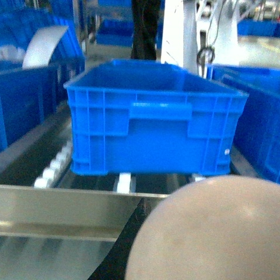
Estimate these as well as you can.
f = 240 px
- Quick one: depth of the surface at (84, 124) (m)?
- around 0.410 meters
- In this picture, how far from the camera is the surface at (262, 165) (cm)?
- around 48.6 centimeters
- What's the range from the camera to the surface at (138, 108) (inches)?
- around 15.5 inches
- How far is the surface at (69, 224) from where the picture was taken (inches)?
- around 15.5 inches
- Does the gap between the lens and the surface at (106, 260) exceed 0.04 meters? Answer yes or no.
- yes
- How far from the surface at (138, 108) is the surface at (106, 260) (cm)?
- around 32.9 centimeters
